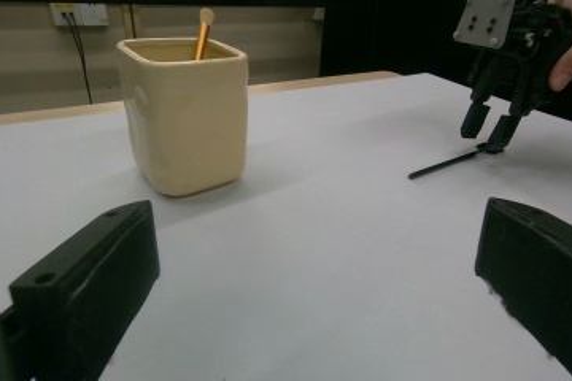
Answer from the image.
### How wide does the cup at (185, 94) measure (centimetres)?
Close to 9.5 cm.

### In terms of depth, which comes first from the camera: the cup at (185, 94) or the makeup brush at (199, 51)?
It looks like the cup is nearer.

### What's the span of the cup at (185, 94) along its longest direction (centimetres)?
About 13.7 cm, I think.

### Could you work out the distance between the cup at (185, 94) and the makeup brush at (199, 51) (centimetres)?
Best guess: 7.7 cm.

